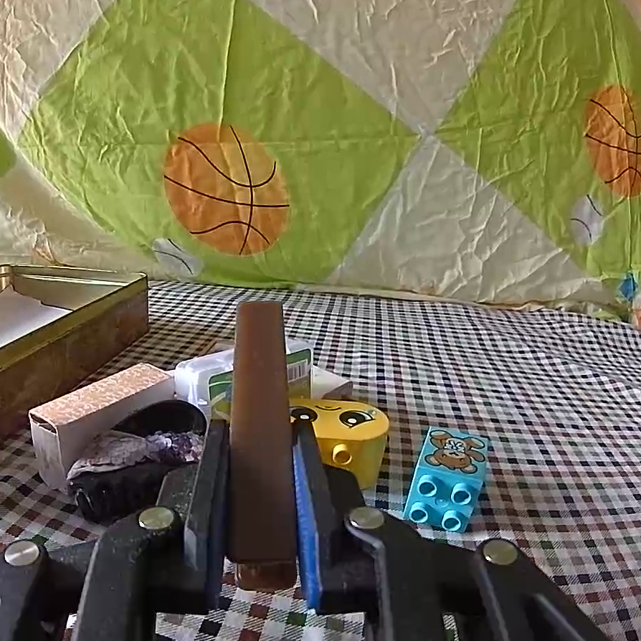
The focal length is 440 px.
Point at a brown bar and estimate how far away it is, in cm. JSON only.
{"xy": [264, 519], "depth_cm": 9.1}
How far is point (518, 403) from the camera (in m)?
0.285
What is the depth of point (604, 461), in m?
0.204
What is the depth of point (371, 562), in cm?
6.9
